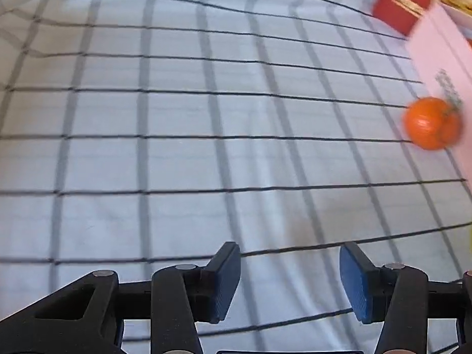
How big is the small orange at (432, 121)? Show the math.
Physical size ≈ 4.1 cm
Edges: (432, 97), (432, 150)
Size in the image = 150 - 97 = 53 px
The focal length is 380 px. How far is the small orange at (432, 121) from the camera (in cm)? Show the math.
Depth = focal length * physical size / size in the image = 380 * 4.1 / 53 = 29.4 cm
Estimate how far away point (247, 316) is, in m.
0.17
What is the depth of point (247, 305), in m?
0.17
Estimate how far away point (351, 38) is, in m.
0.37
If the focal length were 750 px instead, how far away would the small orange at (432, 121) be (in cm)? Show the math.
Depth = focal length * physical size / size in the image = 750 * 4.1 / 53 = 58.0 cm
